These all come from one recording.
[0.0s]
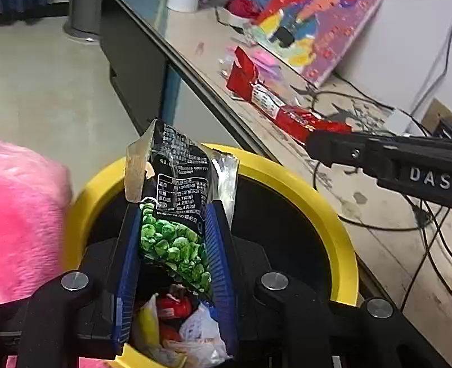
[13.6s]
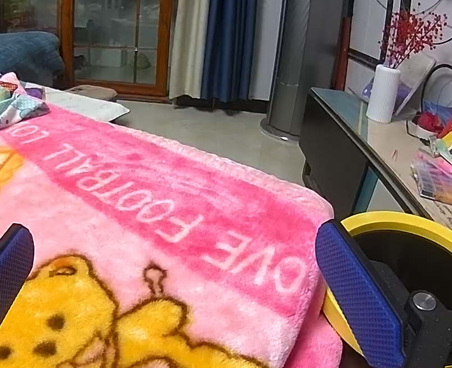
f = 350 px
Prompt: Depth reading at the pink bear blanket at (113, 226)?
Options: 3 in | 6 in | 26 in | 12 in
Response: 12 in

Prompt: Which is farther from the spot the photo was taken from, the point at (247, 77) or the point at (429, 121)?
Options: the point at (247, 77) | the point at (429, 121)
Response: the point at (247, 77)

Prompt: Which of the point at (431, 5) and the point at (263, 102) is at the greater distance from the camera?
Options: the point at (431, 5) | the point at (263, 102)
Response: the point at (263, 102)

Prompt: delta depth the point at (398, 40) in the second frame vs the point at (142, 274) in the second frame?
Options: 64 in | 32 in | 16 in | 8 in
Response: 32 in

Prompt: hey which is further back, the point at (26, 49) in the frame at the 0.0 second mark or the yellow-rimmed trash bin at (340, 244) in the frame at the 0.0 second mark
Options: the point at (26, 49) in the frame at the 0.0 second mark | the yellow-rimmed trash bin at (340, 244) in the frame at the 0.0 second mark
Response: the point at (26, 49) in the frame at the 0.0 second mark

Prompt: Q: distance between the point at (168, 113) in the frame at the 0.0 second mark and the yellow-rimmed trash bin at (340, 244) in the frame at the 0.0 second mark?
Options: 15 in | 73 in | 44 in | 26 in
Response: 26 in

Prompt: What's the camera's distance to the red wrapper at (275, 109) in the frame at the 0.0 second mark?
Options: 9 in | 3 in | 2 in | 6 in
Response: 9 in

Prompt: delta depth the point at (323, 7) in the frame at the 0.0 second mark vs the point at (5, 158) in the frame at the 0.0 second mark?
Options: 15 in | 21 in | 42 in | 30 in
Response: 21 in

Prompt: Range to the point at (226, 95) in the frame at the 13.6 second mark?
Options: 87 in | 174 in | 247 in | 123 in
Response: 87 in

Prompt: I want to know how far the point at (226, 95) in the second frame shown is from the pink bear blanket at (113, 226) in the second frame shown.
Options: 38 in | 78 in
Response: 78 in

